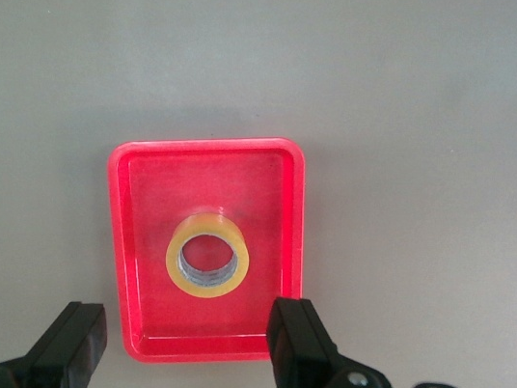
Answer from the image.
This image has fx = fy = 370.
Width-wise, the red tray comes in at 26.3 centimeters.
